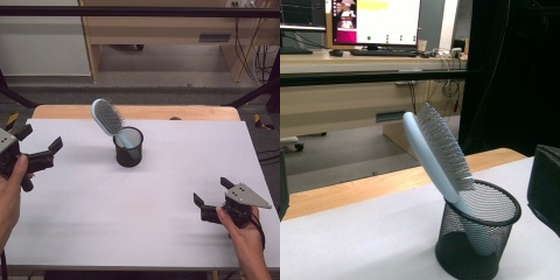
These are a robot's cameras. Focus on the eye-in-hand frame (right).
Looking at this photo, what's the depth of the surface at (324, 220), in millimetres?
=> 378 millimetres
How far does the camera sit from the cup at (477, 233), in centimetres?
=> 29.3 centimetres
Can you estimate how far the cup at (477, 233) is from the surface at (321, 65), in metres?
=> 1.190 metres
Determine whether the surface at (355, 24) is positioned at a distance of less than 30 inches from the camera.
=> no
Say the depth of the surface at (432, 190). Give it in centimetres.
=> 49.4 centimetres
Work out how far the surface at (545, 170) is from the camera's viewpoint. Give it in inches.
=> 3.6 inches
